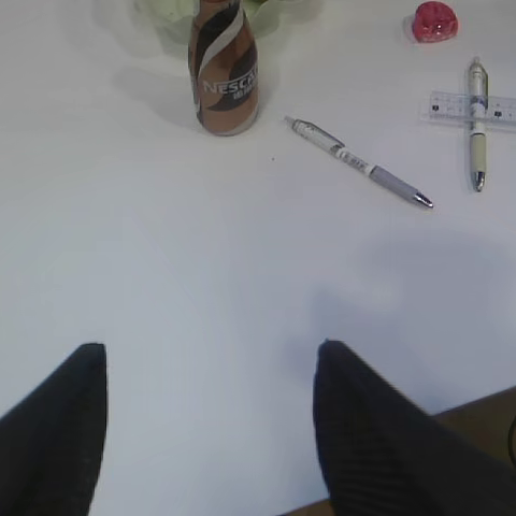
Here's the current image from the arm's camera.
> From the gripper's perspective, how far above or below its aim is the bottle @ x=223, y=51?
Nudge it 6.3cm up.
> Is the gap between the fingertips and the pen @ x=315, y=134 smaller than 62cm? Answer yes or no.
yes
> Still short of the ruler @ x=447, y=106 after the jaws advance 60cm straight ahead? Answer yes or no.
no
